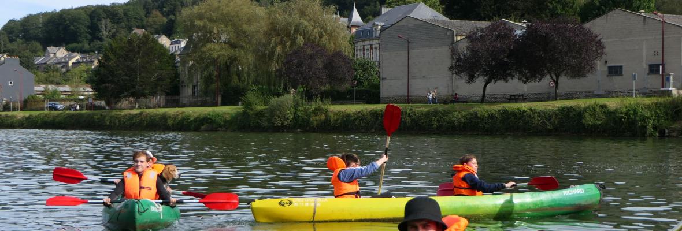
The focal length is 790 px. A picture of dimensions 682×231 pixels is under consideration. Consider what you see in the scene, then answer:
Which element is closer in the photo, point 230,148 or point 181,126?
point 230,148

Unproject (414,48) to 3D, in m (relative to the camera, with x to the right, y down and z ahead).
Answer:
(6.76, -6.17, 73.25)

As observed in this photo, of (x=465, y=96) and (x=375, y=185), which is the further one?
(x=465, y=96)

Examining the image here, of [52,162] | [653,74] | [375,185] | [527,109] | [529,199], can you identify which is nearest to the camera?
[529,199]

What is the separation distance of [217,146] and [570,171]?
20.9 meters

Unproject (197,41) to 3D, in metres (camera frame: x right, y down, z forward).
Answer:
(-13.95, -7.24, 77.25)

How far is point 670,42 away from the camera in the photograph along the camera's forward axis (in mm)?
56406

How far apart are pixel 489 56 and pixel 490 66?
1.00 m

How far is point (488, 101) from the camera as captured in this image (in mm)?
67812

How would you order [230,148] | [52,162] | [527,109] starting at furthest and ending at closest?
[527,109]
[230,148]
[52,162]

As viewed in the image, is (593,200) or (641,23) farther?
(641,23)

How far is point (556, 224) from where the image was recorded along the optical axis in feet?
50.5

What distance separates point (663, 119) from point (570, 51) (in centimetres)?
1196

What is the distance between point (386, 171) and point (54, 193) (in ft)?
34.3

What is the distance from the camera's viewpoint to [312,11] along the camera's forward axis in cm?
7150

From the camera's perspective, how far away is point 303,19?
234 ft

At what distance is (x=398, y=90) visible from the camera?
75438mm

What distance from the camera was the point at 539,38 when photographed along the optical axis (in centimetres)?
5506

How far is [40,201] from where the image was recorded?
1889 centimetres

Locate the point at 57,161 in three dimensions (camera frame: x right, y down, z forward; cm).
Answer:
(-1126, 185, 3147)

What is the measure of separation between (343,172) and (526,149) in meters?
22.7

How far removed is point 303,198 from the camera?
48.7 feet

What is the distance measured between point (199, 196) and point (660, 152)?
76.2ft
